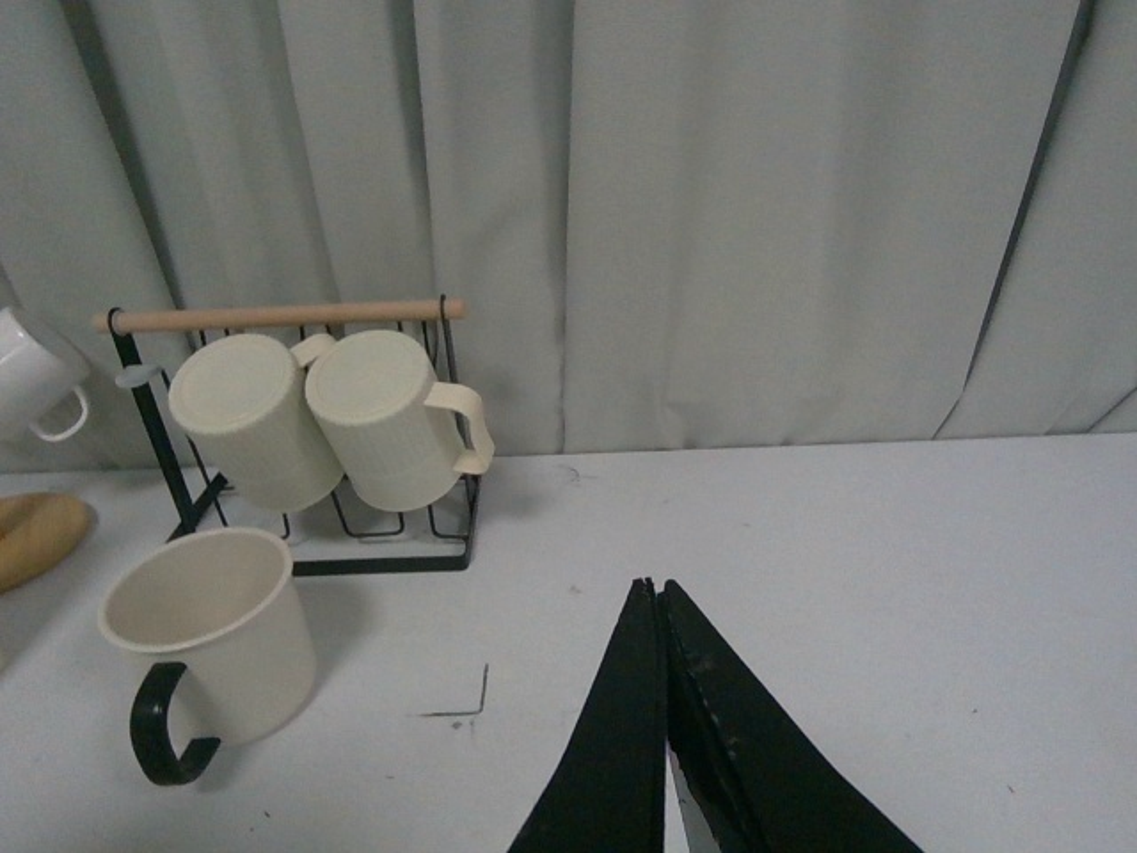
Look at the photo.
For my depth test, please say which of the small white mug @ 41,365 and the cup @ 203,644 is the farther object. small white mug
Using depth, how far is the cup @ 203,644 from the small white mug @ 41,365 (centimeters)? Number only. 27.1
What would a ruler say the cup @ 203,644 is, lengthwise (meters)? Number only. 0.115
